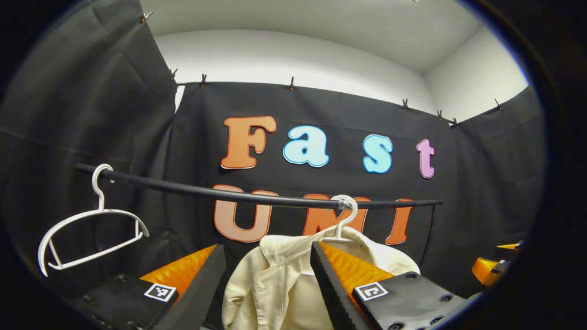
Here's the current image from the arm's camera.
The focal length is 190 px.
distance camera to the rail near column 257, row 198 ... 0.265 m
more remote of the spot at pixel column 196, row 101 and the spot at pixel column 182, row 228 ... the spot at pixel column 196, row 101
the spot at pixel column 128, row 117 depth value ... 0.526 m
